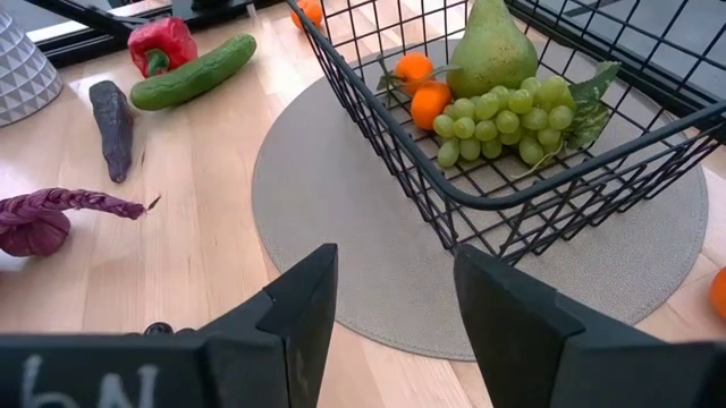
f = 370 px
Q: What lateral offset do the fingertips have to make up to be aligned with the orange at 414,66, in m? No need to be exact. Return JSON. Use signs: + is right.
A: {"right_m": 0.03}
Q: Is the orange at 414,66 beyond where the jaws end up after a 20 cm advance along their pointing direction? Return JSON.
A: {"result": true}
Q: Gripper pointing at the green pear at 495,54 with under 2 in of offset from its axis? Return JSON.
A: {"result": false}
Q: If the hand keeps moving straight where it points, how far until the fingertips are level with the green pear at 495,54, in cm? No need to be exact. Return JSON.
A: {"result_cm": 21}
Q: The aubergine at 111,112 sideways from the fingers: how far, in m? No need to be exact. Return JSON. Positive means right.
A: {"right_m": -0.29}
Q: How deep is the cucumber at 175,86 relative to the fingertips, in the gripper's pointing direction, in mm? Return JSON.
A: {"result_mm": 332}
